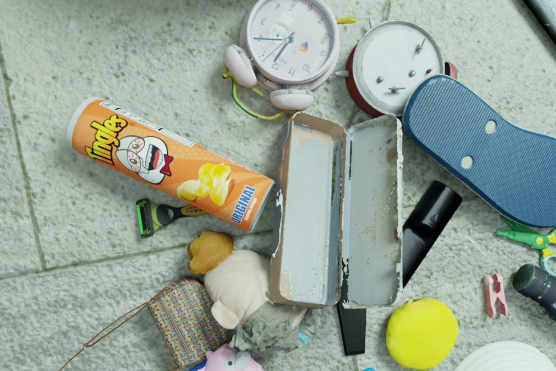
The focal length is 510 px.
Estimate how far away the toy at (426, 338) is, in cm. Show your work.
Opposite edges: (385, 333), (457, 333)
Actual span across the view ~ 9.0 cm
Span in the image = 457 - 385 = 72 px
Distance = focal length * actual span / span in the image = 510 * 9.0 / 72 = 63.8 cm
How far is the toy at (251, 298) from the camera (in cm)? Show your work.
Opposite edges: (190, 243), (295, 348)
Actual span across the view ~ 16.7 cm
Span in the image = sqrt((295 - 190)**2 + (348 - 243)**2) = 148 px
Distance = focal length * actual span / span in the image = 510 * 16.7 / 148 = 57.5 cm
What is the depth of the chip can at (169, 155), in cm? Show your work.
Opposite edges: (71, 116), (264, 205)
Actual span across the view ~ 23.1 cm
Span in the image = sqrt((264 - 71)**2 + (205 - 116)**2) = 213 px
Distance = focal length * actual span / span in the image = 510 * 23.1 / 213 = 55.3 cm
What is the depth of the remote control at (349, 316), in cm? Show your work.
Opposite edges: (345, 274), (356, 354)
Actual span across the view ~ 10.1 cm
Span in the image = sqrt((356 - 345)**2 + (354 - 274)**2) = 81 px
Distance = focal length * actual span / span in the image = 510 * 10.1 / 81 = 63.6 cm
